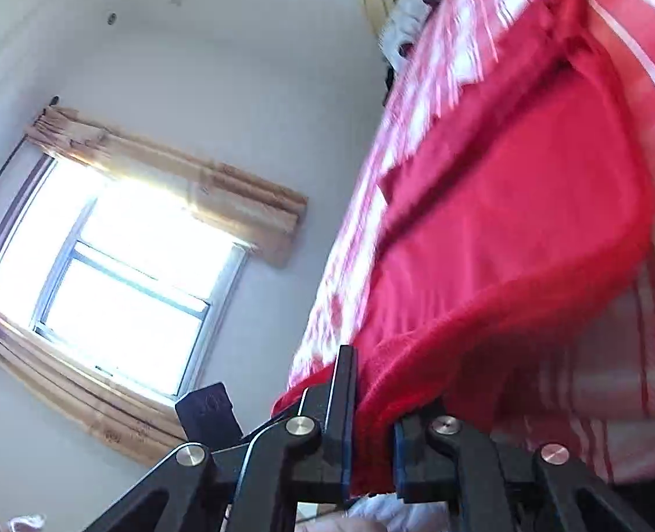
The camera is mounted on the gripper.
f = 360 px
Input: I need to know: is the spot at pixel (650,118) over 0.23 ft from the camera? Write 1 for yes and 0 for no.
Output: 1
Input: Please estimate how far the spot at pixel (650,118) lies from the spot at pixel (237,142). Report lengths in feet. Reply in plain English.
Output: In the real scene, the spot at pixel (650,118) and the spot at pixel (237,142) are separated by 6.0 ft, point to point.
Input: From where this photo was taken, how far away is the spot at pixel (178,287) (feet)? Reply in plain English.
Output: The distance between the lens and the spot at pixel (178,287) is 5.0 ft.
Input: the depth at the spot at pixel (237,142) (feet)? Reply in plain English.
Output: The spot at pixel (237,142) lies at roughly 5.7 ft from the camera.
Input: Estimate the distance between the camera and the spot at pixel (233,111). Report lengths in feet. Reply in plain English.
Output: Measured from the camera, the spot at pixel (233,111) is 5.8 ft away.
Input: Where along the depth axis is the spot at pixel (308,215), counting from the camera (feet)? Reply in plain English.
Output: The spot at pixel (308,215) appears at a camera distance of 5.6 ft.
